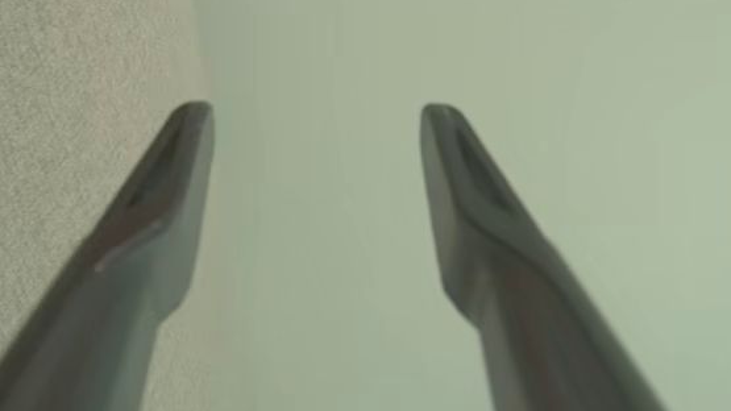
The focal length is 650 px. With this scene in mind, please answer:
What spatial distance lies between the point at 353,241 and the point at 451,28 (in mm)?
395

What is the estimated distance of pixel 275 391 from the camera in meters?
1.30

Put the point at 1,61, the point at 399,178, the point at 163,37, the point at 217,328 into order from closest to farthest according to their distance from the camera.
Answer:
1. the point at 1,61
2. the point at 163,37
3. the point at 217,328
4. the point at 399,178

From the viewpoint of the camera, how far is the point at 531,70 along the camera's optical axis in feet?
2.60

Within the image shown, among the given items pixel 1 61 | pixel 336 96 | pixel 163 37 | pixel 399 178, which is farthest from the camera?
pixel 399 178

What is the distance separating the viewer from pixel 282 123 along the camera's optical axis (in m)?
0.88

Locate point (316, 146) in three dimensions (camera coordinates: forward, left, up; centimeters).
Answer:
(90.1, 6.8, 8.2)

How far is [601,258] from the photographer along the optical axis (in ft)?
3.26

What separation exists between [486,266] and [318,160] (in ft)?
2.77

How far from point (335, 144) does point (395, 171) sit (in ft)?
0.32

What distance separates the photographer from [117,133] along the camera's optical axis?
0.942 ft

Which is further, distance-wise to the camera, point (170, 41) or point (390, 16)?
point (390, 16)

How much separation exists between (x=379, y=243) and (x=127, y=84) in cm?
75.0

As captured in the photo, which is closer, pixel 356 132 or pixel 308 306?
pixel 356 132

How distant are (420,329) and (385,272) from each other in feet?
0.51

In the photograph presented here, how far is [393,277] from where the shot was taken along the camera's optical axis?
1.08 metres

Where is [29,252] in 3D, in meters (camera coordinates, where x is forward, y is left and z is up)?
(0.223, 0.119, -0.017)

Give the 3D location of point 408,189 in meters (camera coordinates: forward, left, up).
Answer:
(0.945, -0.061, 0.026)

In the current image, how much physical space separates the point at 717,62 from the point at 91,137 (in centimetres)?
74.4

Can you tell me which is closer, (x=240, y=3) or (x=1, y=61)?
(x=1, y=61)

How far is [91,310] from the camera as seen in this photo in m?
0.07

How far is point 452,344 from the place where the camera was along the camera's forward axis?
46.89 inches

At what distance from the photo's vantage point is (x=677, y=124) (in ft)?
2.73
